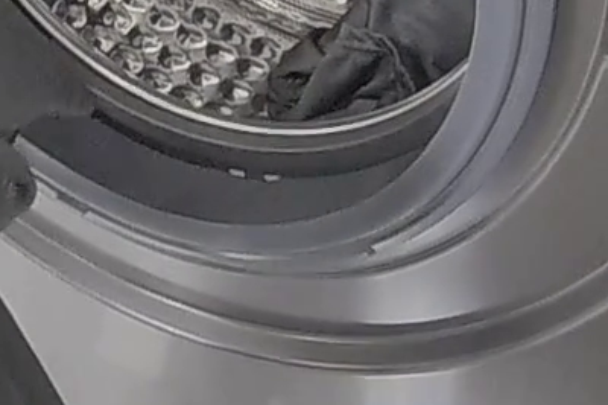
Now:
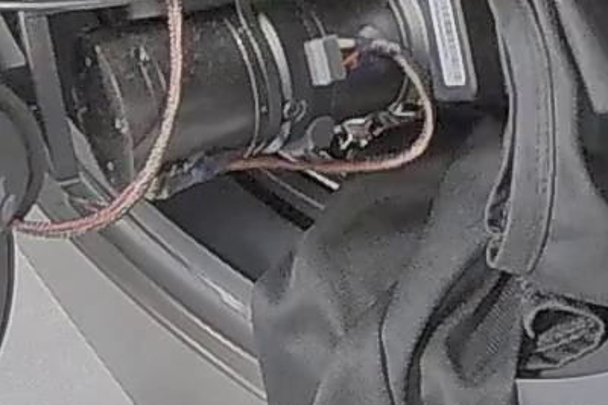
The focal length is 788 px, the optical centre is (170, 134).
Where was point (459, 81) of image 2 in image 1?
moved
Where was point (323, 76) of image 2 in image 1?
moved
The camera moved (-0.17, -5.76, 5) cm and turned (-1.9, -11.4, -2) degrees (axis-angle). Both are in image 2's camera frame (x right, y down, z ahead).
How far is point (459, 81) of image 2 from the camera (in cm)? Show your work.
Match in image 1: it moved, so can't triangulate
Depth by eye ≈ 25.9 cm
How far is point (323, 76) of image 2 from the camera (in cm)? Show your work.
Match in image 1: it moved, so can't triangulate
Depth by eye ≈ 25.5 cm
